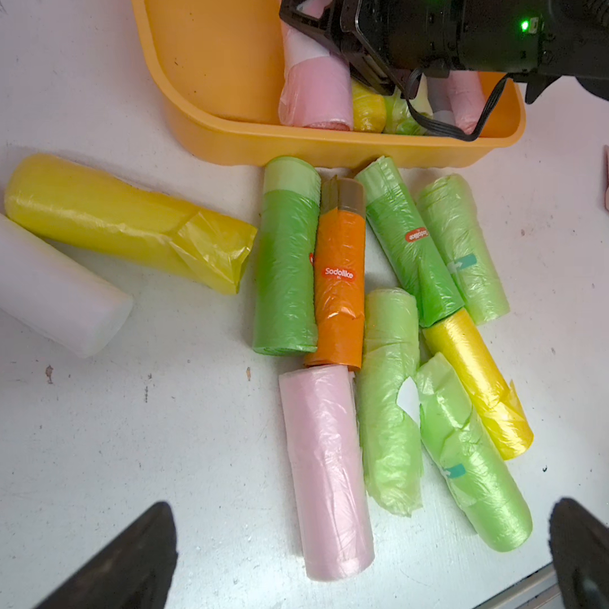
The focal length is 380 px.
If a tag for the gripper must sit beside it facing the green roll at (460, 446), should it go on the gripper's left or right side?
right
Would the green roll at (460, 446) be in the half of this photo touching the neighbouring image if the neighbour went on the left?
no
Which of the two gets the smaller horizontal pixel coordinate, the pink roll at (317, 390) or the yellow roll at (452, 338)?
the pink roll
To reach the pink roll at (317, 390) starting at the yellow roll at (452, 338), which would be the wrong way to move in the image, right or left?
right
